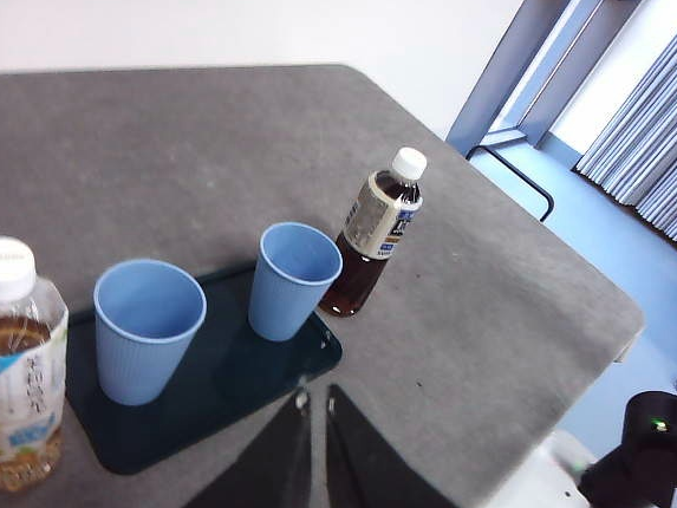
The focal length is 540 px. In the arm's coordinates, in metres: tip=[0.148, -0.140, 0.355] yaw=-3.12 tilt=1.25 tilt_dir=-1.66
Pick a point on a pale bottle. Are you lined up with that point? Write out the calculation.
Pale bottle: pixel (5, 356)
Spot straight below the gripper: below the picture
Gap right in the picture ≈ -0.130 m
Gap up in the picture ≈ 0.125 m
Picture right, in the arm's axes = (cos(yaw), sin(yaw)) = (cos(-3.12), sin(-3.12)) = (-1.000, -0.022)
Picture up, in the arm's axes = (-sin(yaw), cos(yaw)) = (0.022, -1.000)
Move = gap right × picture right + gap up × picture up = -0.130 × (-1.000, -0.022) + 0.125 × (0.022, -1.000) = (0.133, -0.122) m
Target = tip + move = (0.148, -0.140) + (0.133, -0.122) = (0.281, -0.262) m
Length of the move = √(0.133² + (-0.122)²) = 0.180 m
Lined up (within 0.02 m)? 0.180 ≥ 0.02, so no
